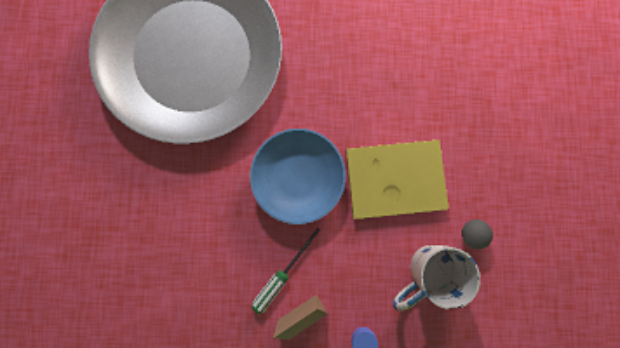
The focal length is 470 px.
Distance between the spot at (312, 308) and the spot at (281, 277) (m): 0.073
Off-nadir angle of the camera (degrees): 3
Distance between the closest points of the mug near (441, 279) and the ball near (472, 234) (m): 0.023
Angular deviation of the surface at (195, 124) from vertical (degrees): 63
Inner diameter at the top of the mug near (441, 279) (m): 0.070
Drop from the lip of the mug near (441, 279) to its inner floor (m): 0.081
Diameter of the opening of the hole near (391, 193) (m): 0.025
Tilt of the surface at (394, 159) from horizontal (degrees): 0
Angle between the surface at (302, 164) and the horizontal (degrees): 0
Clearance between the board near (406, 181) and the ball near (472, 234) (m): 0.030
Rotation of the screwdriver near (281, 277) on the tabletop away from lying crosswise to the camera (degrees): 51
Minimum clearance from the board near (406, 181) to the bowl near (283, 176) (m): 0.014
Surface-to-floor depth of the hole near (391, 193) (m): 0.004
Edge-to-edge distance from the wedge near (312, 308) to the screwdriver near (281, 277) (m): 0.023
